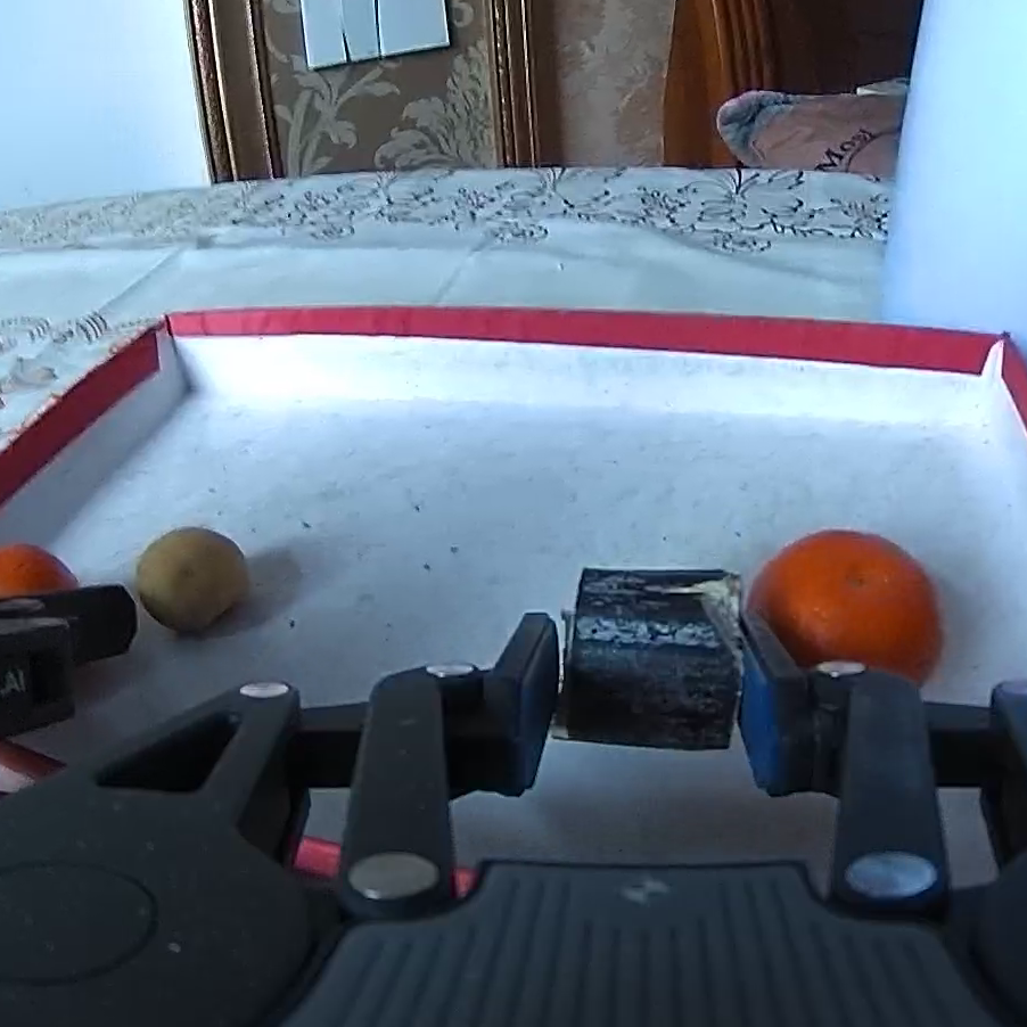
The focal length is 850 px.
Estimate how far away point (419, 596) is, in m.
0.215
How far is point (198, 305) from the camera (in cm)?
39.0
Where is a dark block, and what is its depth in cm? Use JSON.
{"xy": [651, 672], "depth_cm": 12.4}
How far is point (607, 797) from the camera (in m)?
0.163
